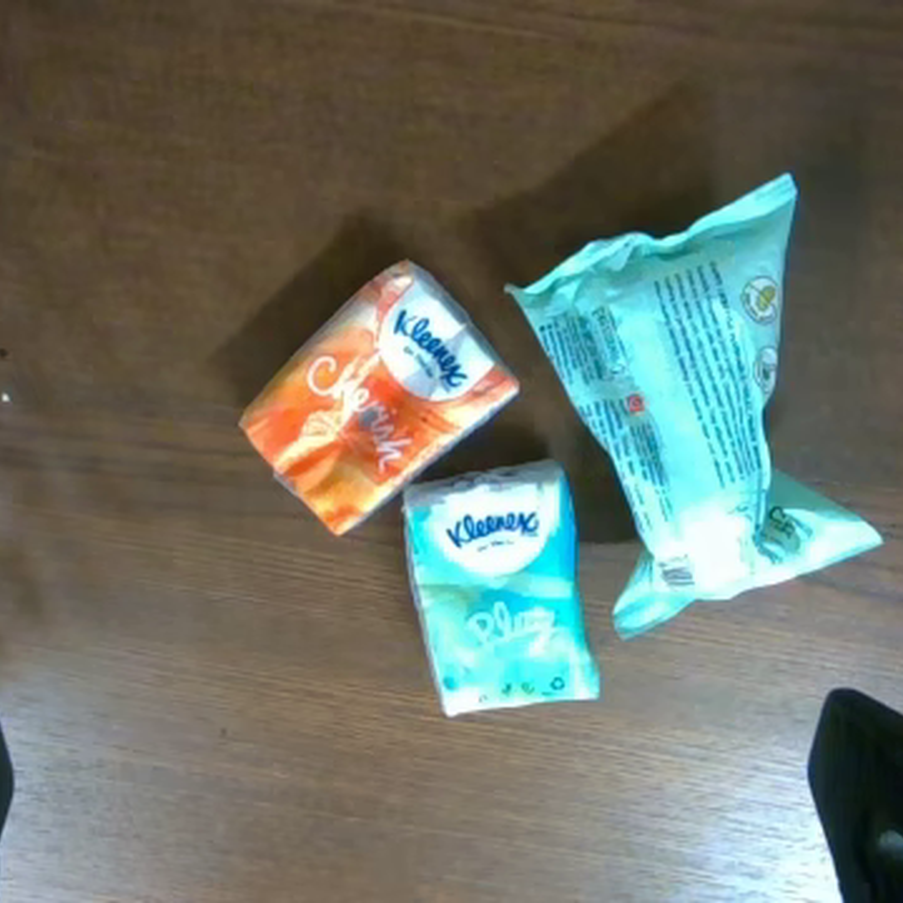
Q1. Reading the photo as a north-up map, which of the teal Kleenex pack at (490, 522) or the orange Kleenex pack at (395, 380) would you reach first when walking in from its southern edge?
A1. the teal Kleenex pack

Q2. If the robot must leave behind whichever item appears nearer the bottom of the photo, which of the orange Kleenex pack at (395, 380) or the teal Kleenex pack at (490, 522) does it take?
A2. the orange Kleenex pack

